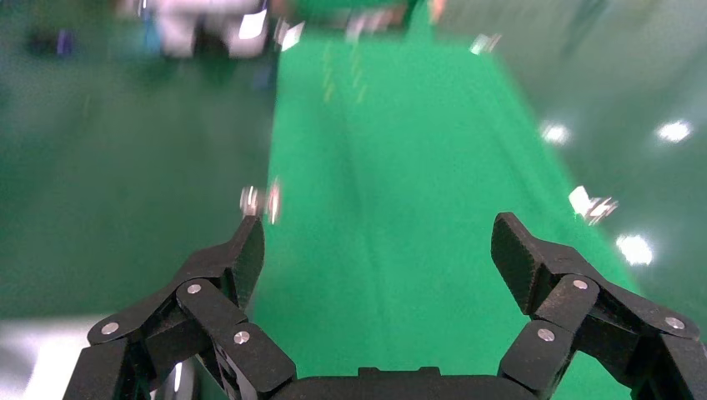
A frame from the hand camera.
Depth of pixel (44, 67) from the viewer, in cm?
170 cm.

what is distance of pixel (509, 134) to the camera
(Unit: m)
0.75 m.

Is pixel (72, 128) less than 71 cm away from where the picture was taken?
Nope.

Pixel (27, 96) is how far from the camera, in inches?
62 in.

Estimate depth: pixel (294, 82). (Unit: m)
0.84 m.

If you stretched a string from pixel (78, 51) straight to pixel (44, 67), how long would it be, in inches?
7 in.

